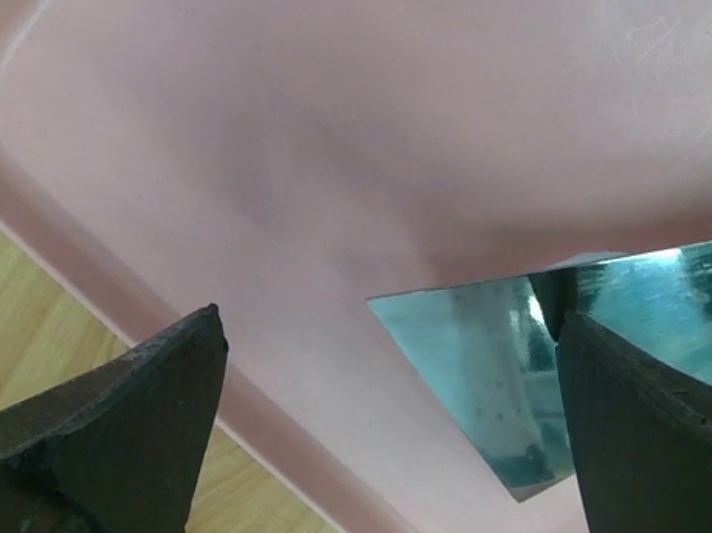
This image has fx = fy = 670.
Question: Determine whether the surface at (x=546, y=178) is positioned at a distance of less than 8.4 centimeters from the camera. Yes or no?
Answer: no

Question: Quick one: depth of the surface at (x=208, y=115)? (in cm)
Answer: 17.1 centimeters

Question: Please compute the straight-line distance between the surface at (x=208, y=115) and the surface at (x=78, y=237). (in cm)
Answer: 5.1 centimeters

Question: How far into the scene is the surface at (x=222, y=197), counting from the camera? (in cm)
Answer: 17.8 centimeters

